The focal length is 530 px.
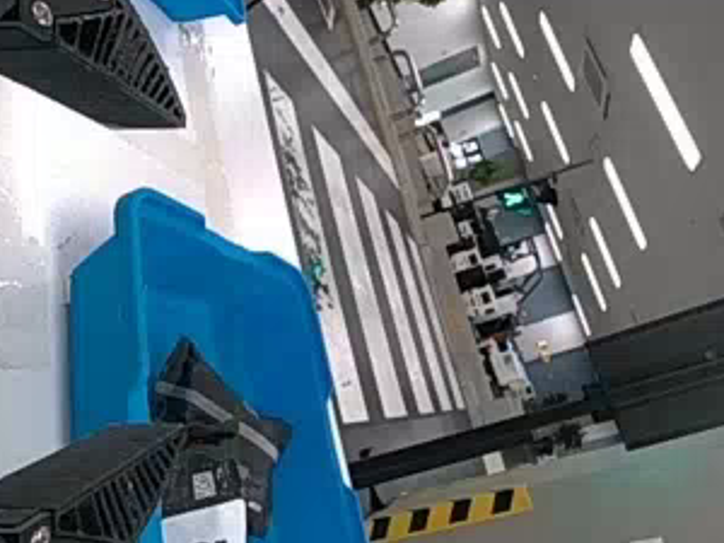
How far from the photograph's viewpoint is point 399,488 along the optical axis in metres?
3.12

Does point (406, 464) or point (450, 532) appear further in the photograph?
point (450, 532)

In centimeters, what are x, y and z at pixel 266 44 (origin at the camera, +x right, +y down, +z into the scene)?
(-66.0, -157.9, 365.6)

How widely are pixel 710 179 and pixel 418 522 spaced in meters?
3.50

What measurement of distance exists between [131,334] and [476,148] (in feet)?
26.04

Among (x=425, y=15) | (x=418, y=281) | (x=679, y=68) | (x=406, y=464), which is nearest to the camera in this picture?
(x=406, y=464)

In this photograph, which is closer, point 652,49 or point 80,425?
point 80,425

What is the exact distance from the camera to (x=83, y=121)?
0.40 meters

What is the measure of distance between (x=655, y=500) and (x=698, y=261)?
3.54 m

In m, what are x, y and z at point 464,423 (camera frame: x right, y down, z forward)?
(1.204, 1.783, 6.094)

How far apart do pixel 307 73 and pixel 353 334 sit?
243.5cm

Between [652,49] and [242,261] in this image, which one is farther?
[652,49]

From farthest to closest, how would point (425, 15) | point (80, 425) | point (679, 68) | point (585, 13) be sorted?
point (425, 15)
point (585, 13)
point (679, 68)
point (80, 425)

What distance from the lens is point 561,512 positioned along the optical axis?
6.974 feet

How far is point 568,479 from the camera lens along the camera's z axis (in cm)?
214.7

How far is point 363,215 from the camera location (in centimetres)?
468.6

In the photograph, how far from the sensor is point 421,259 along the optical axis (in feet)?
23.40

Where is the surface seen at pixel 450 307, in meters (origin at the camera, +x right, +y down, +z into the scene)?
(1.311, 0.539, 7.754)

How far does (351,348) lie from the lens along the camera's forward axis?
10.466 feet

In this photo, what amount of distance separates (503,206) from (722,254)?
12.714 ft

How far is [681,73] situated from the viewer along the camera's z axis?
3.86 m

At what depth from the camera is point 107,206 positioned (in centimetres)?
39.6

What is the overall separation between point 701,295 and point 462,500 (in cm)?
404.4
